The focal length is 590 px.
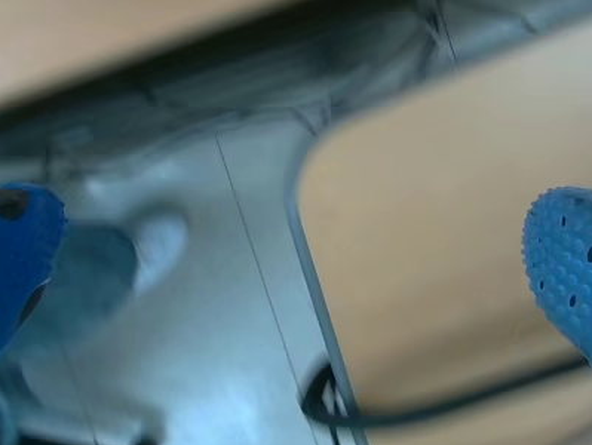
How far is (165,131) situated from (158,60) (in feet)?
2.09

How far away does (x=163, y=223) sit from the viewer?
110.1cm

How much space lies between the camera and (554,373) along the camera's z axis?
1.108 ft

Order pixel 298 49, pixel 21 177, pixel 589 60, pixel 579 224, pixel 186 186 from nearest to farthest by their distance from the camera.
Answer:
pixel 579 224 → pixel 589 60 → pixel 298 49 → pixel 21 177 → pixel 186 186

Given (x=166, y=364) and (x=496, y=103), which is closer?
(x=496, y=103)

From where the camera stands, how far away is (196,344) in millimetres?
1185

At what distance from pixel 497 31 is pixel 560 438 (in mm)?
796

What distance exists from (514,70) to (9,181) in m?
0.86

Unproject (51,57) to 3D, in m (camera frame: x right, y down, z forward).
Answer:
(-0.164, -0.111, 0.373)

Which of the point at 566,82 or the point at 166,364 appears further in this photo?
the point at 166,364

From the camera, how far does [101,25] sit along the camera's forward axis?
14.48 inches

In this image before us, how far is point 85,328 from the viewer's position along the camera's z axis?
97.6cm

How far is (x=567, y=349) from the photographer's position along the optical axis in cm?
36.4

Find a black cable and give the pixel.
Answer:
(414, 417)

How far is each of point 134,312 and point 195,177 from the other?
30.9 cm

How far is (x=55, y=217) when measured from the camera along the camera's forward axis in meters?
0.11

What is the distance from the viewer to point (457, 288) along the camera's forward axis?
1.190ft

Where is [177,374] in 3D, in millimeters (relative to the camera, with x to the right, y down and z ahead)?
(-245, 313, 1200)
